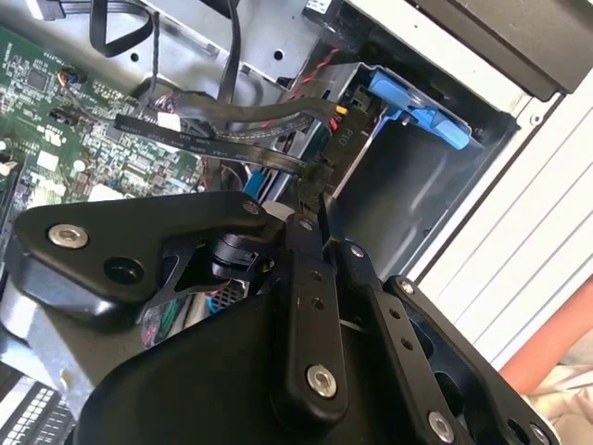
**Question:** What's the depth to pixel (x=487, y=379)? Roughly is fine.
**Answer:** 3 inches

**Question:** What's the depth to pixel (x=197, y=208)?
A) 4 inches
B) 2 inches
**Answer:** A

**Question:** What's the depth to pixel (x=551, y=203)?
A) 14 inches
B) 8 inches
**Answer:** A

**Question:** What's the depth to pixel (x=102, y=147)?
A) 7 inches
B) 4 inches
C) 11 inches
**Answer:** C

